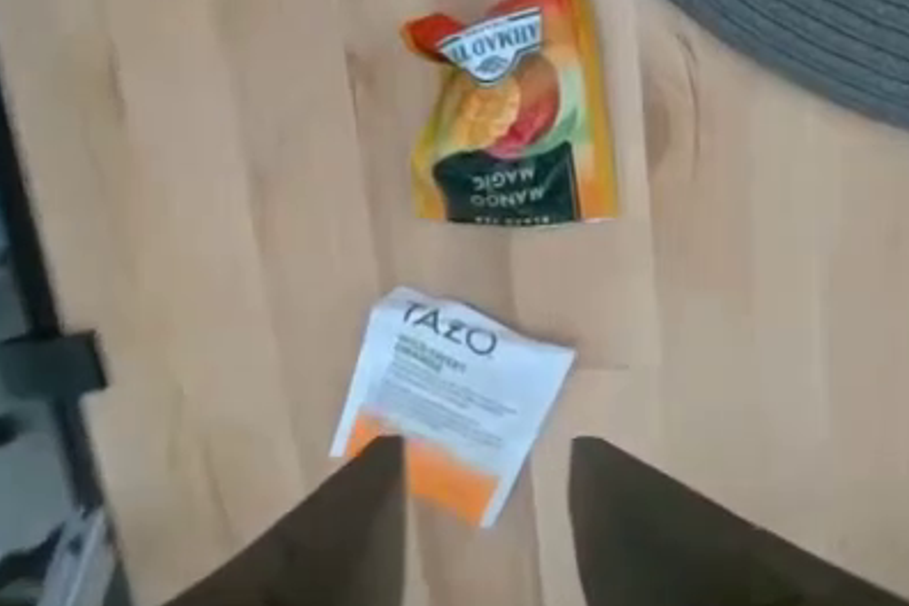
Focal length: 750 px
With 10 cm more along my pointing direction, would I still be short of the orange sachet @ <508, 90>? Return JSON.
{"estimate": true}
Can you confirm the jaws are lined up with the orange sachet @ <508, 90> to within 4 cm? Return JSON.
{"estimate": false}
